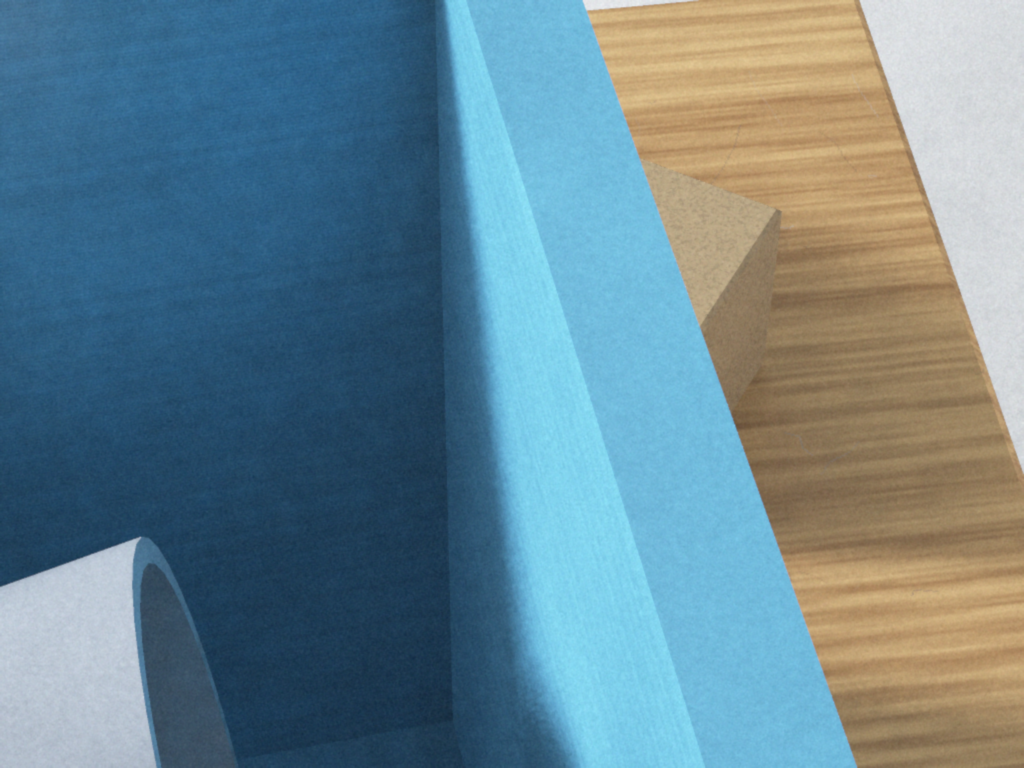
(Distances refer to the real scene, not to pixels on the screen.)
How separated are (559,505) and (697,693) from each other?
0.05 metres

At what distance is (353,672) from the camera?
1.271 ft

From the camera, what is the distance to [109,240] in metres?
0.31

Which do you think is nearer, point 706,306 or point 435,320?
point 435,320

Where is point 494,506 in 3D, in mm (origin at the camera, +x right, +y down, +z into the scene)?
(-2, 15, 309)

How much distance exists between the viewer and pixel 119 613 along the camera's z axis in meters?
0.26

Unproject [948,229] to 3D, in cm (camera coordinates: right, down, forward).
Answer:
(24.6, -8.7, 141.2)

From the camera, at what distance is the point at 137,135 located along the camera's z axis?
0.964ft

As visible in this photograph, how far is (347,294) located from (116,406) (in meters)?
0.04

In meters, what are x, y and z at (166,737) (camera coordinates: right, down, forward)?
(-0.042, 0.043, 0.306)

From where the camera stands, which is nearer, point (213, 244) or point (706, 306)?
point (213, 244)

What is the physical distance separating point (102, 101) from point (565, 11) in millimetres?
59

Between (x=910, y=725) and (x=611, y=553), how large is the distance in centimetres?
18.8

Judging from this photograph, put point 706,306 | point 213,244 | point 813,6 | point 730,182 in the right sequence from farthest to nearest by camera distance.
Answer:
1. point 813,6
2. point 730,182
3. point 706,306
4. point 213,244

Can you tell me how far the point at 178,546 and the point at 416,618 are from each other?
1.71 inches

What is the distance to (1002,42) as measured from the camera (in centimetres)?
151.3

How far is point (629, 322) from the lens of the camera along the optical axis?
0.773 ft

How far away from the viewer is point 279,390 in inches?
13.14

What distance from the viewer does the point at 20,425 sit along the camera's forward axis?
328mm

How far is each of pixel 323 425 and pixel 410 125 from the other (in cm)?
5.5

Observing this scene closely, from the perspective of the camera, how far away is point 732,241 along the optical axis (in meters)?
0.42

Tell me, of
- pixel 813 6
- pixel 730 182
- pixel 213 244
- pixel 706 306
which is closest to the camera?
pixel 213 244
